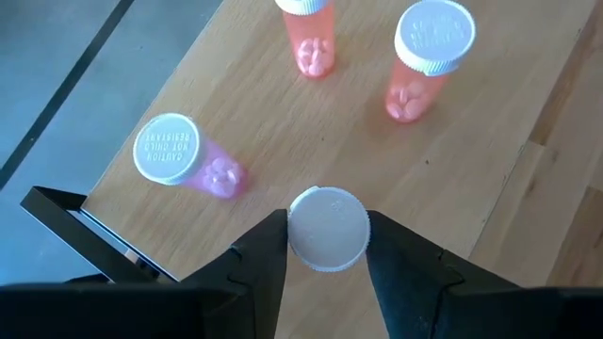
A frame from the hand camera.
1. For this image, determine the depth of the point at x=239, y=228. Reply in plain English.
Somewhere near 16.3 cm.
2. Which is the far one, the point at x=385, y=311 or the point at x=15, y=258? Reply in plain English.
The point at x=15, y=258 lies farther out.
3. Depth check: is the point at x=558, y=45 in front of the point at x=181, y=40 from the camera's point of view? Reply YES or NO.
YES
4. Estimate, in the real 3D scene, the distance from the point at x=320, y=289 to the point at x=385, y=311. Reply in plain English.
The distance is about 6.8 cm.
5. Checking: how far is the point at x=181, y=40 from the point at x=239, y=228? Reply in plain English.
They're about 146.9 cm apart.
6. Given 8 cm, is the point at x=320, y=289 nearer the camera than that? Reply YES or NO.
NO
